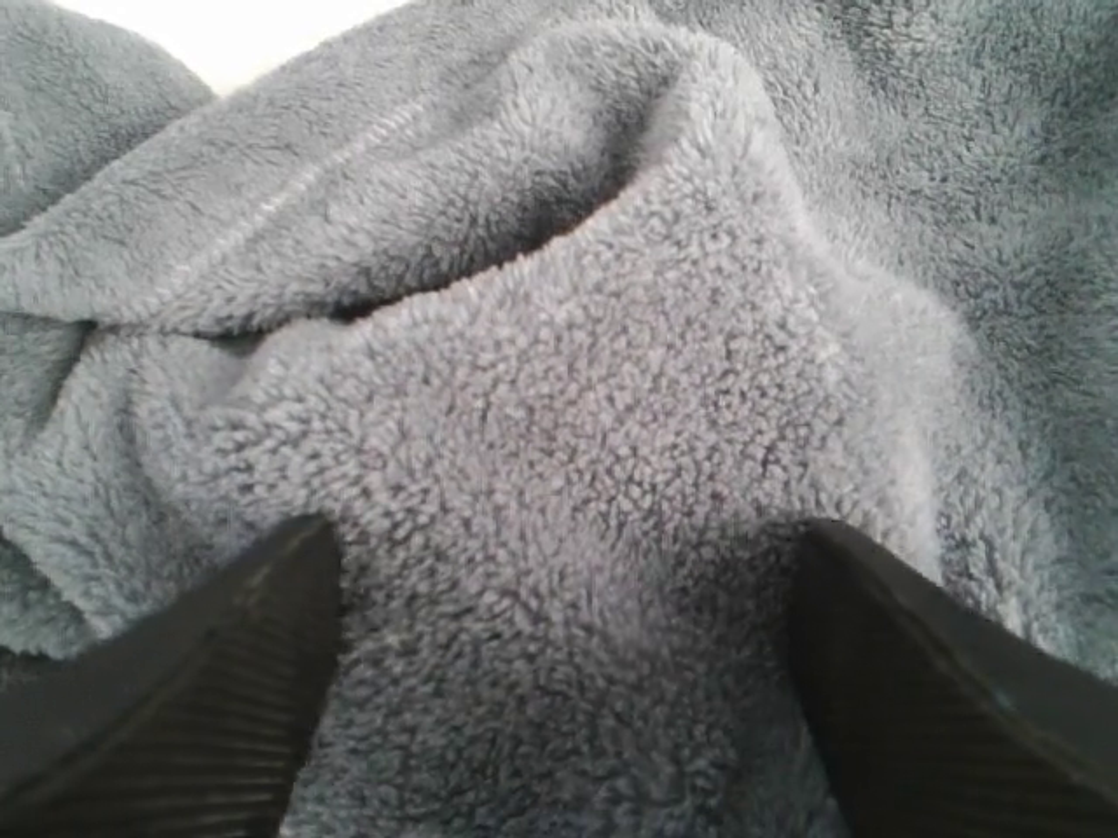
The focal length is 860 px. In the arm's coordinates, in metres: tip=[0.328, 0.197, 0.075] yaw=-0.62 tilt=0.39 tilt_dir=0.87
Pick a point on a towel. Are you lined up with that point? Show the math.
Towel: at (568, 297)
Where the gripper would land: (568, 625)
Error right in the picture ≈ -0.001 m
Error up in the picture ≈ 0.047 m
Picture right, in the arm's axes = (cos(yaw), sin(yaw)) = (cos(-0.62), sin(-0.62)) = (0.814, -0.581)
Picture up, in the arm's axes = (-sin(yaw), cos(yaw)) = (0.581, 0.814)
Move = error right × picture right + error up × picture up = -0.001 × (0.814, -0.581) + 0.047 × (0.581, 0.814) = (0.026, 0.039) m
Target = tip + move = (0.328, 0.197) + (0.026, 0.039) = (0.354, 0.236) m
Length of the move = √(0.026² + 0.039²) = 0.047 m
Lined up (within 0.02 m)? 0.047 ≥ 0.02, so no
